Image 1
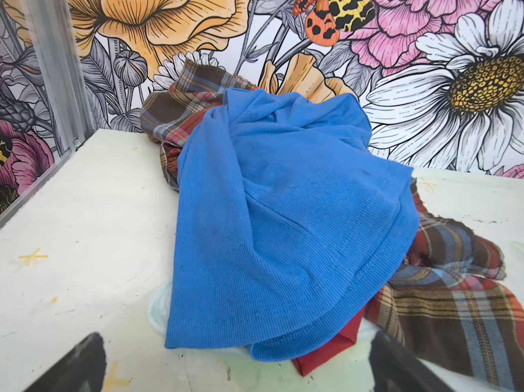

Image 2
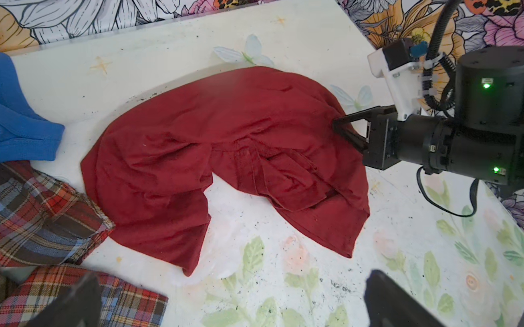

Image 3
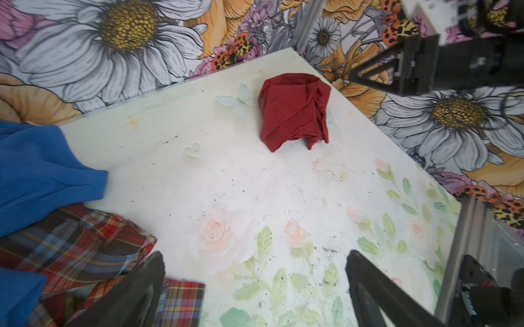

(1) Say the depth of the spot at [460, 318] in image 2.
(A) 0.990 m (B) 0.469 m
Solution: (B) 0.469 m
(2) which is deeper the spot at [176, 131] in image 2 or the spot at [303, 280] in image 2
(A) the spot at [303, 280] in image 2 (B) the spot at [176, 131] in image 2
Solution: (A) the spot at [303, 280] in image 2
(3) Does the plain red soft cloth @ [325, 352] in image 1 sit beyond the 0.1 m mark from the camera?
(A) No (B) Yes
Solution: (B) Yes
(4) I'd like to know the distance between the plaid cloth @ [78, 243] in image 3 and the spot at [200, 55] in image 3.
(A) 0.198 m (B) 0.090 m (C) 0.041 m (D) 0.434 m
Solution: (D) 0.434 m
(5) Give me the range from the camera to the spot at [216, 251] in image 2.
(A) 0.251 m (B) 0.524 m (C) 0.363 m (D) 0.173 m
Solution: (C) 0.363 m
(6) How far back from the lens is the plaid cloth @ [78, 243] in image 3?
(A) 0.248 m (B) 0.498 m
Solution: (A) 0.248 m
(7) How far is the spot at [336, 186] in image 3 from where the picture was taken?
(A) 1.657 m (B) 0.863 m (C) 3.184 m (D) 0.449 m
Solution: (D) 0.449 m
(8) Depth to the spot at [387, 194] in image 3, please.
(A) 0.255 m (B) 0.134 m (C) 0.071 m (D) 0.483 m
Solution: (D) 0.483 m
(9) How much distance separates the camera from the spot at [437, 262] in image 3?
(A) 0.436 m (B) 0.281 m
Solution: (A) 0.436 m
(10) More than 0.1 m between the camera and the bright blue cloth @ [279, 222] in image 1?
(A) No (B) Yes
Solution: (B) Yes
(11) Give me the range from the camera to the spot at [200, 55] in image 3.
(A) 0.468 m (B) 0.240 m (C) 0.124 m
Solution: (A) 0.468 m
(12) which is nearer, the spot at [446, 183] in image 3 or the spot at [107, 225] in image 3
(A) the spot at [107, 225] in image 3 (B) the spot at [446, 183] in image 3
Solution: (A) the spot at [107, 225] in image 3
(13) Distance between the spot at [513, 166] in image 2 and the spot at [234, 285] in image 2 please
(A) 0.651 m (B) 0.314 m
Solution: (B) 0.314 m
